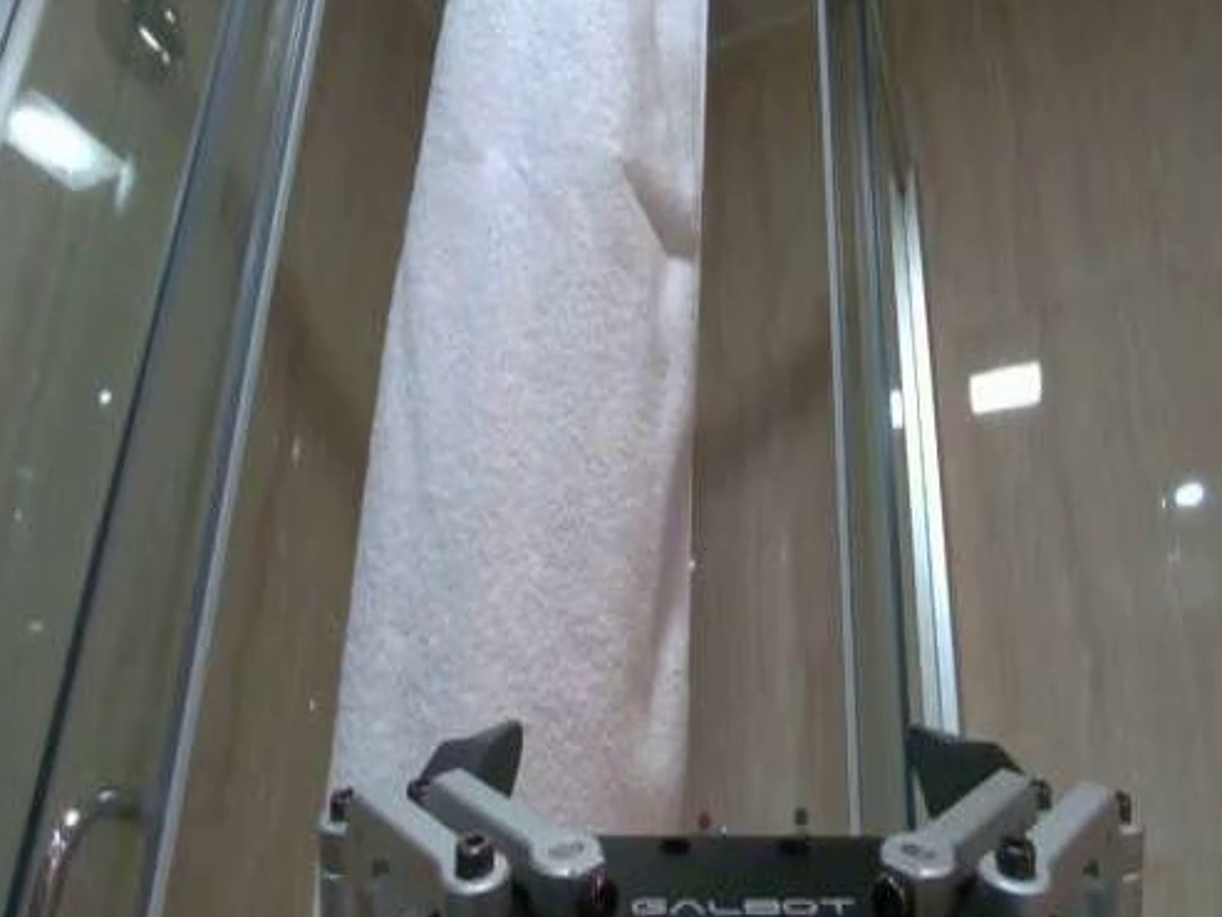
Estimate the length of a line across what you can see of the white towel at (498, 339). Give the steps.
True size ≈ 17.5 cm
Edge pixels: (391, 331), (692, 355)
Size in pixels = sqrt((692 - 391)^2 + (355 - 331)^2) = 302 px
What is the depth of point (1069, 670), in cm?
101.0
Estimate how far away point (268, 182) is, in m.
0.616
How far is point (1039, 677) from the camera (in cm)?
102.2
